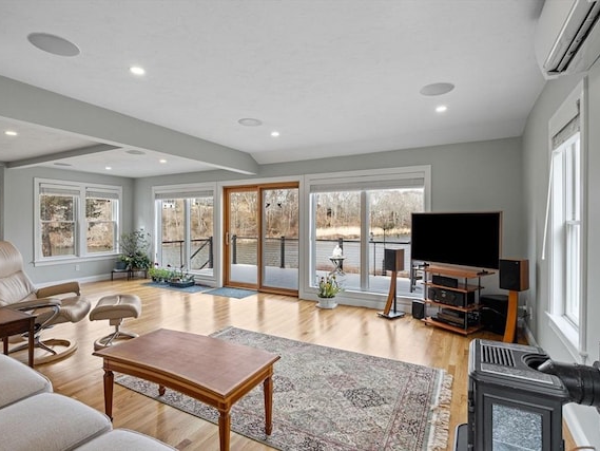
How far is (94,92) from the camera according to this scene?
2882 millimetres

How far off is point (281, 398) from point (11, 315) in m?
2.25

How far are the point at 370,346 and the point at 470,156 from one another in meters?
2.77

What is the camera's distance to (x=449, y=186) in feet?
14.8

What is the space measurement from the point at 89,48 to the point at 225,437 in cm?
248

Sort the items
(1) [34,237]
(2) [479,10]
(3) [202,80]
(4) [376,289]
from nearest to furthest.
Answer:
(2) [479,10], (3) [202,80], (4) [376,289], (1) [34,237]

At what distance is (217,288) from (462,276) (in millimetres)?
4323

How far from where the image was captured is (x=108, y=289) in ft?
20.6

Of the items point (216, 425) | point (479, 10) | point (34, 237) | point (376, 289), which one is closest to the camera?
point (479, 10)

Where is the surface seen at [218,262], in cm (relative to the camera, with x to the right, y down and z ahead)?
(-162, 73, 652)

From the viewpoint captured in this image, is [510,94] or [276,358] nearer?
[276,358]

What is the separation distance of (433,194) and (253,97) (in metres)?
2.84

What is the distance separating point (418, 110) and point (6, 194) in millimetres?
7008

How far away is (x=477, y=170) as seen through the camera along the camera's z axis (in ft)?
14.3

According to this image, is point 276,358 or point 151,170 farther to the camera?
point 151,170

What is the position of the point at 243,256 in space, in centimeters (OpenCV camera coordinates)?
(-113, 60, 648)

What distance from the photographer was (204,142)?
465 centimetres

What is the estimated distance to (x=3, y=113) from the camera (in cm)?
258

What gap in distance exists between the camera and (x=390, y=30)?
1982 millimetres

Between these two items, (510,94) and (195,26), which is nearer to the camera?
(195,26)

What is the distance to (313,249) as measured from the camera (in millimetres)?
5647

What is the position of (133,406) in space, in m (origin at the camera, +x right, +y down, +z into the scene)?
(-1.19, 1.28, 2.32)

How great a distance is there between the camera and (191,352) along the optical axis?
2.15 m
